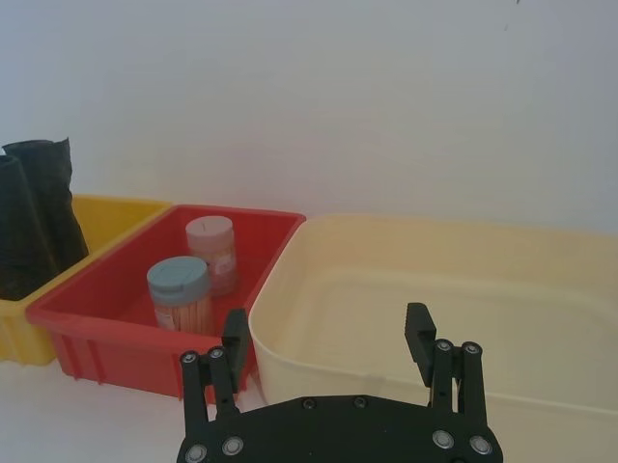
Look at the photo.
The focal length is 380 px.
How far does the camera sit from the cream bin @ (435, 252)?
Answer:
That's 44.9 cm.
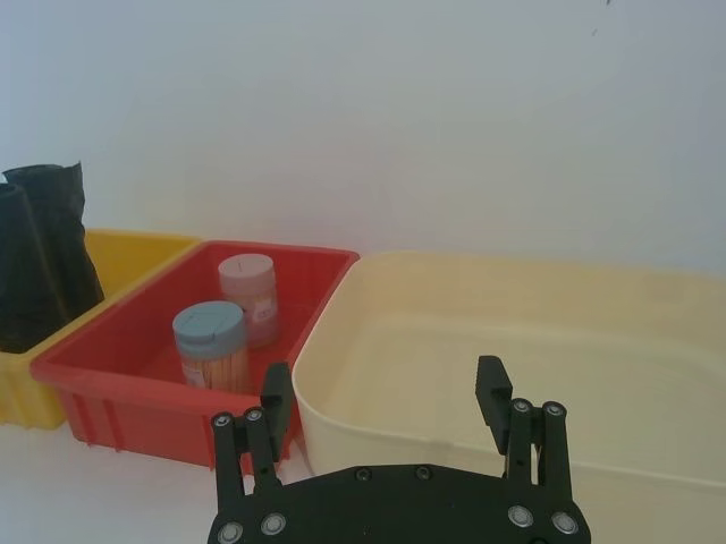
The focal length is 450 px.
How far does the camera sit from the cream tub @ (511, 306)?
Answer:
That's 45.3 cm.
